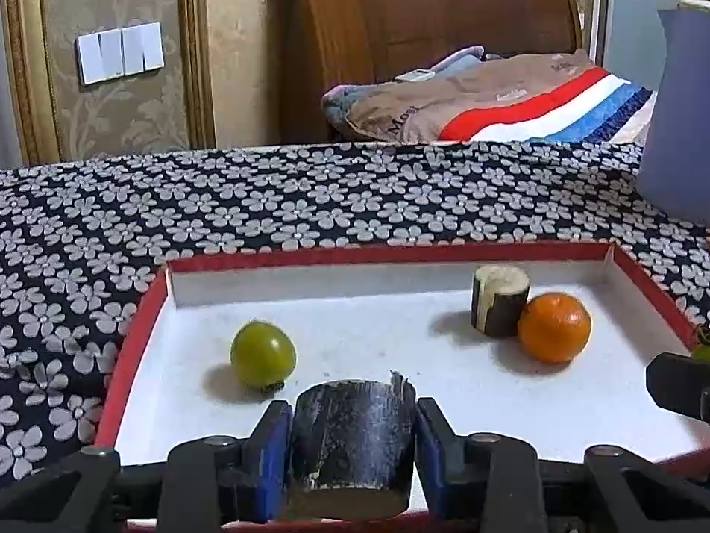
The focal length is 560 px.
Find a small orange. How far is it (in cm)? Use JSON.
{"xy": [553, 323], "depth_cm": 30.3}
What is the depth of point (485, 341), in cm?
33.3
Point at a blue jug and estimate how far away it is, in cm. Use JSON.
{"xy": [707, 165], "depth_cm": 48.5}
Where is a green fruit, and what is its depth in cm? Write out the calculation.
Position in the image: (259, 354)
Endpoints: (237, 332), (284, 379)
Size in the image = √((284 - 237)² + (379 - 332)²) = 66 px
Actual size ≈ 3.5 cm
Distance from the camera = focal length · actual size / size in the image = 560 · 3.5 / 66 = 29.7 cm
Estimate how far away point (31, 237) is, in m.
0.459
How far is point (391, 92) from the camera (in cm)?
118.8
